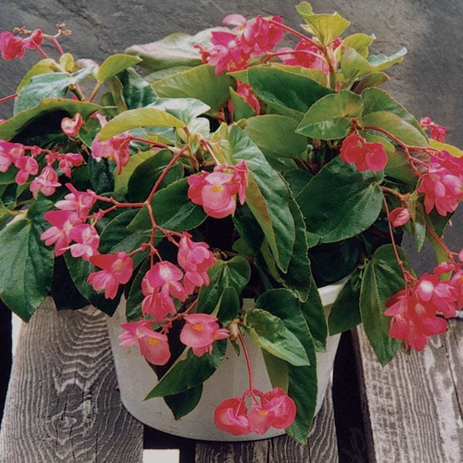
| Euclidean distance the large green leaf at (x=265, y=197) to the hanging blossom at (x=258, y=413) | 19.6 centimetres. |
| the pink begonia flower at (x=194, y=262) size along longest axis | 4.7 centimetres. |
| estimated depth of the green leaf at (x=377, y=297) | 116.3 centimetres. |
